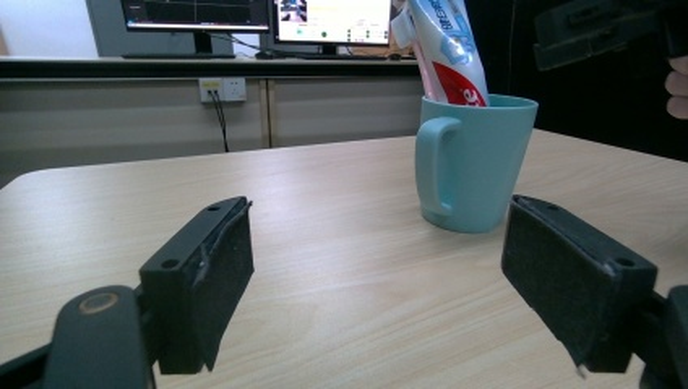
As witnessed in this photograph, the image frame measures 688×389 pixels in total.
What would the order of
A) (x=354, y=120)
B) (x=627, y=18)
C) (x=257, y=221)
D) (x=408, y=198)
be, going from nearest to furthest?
(x=627, y=18) → (x=257, y=221) → (x=408, y=198) → (x=354, y=120)

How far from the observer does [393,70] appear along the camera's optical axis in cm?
127.8

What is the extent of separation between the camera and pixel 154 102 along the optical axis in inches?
49.69

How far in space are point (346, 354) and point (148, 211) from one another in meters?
0.23

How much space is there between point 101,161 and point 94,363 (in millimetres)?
1483

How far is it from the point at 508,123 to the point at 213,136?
1320 mm

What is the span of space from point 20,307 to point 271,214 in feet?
0.56

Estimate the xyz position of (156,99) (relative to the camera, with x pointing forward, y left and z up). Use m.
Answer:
(1.261, 0.677, 0.343)

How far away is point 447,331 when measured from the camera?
0.18m

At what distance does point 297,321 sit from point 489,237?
0.17 meters

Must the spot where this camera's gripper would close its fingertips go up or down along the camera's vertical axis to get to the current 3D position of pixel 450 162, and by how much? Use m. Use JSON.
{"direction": "up", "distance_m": 0.031}

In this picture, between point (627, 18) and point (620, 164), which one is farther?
point (620, 164)

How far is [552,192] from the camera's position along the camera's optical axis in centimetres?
37.4

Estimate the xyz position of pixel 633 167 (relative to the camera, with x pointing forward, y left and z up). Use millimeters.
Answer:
(457, -378, 36)

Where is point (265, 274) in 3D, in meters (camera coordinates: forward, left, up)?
(0.228, 0.051, -0.052)

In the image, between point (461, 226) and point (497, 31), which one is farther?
point (497, 31)

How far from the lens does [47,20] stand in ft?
10.48

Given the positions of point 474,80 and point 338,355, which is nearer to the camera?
point 338,355

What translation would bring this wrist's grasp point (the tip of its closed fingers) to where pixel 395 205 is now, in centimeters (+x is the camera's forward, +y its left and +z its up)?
(22.0, -3.8, -0.2)

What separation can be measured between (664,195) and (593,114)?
2.913ft

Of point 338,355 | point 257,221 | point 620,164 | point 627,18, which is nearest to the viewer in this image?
point 338,355

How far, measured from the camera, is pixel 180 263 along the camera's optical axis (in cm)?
6.5

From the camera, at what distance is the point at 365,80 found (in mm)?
1602

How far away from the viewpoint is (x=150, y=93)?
1.25 metres

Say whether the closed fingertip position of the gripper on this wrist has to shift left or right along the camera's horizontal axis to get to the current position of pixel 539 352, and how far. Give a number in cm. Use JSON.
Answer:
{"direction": "right", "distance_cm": 8.6}

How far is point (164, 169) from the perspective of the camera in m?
0.42

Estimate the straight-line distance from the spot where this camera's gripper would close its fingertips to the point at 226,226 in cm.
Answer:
4.8
